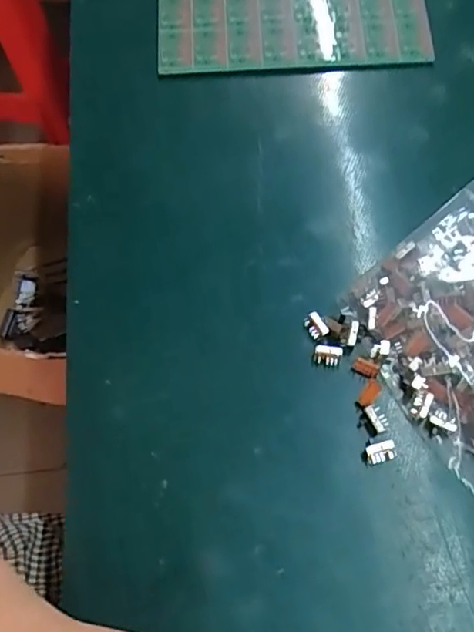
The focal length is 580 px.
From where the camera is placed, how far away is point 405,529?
0.25 meters

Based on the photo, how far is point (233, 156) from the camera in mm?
339

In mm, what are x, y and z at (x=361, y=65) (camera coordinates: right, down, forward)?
(76, -150, 363)

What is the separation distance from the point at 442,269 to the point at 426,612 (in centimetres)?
15.7

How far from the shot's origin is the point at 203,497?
0.852 ft

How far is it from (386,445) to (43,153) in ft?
2.74

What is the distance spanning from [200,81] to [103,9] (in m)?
0.08

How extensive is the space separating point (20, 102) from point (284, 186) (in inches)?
36.71

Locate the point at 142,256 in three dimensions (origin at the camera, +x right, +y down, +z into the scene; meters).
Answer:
(-0.051, -0.031, 0.315)

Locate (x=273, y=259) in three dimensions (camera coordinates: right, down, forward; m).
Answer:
(0.020, -0.030, 0.315)

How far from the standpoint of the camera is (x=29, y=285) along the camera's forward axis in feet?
3.50

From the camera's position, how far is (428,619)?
232 millimetres

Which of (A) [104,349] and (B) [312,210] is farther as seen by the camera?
(B) [312,210]

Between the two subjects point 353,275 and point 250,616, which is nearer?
point 250,616

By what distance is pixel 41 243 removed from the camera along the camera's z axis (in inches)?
43.00

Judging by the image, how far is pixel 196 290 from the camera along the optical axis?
309 mm

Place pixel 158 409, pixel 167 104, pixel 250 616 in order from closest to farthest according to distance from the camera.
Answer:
pixel 250 616, pixel 158 409, pixel 167 104

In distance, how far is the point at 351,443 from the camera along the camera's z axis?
268mm

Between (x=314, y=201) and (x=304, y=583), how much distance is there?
0.645ft

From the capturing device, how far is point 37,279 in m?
1.08

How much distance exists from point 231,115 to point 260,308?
12.5 centimetres

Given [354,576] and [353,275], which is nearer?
[354,576]

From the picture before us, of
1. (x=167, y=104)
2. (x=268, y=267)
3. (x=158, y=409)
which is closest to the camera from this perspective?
(x=158, y=409)
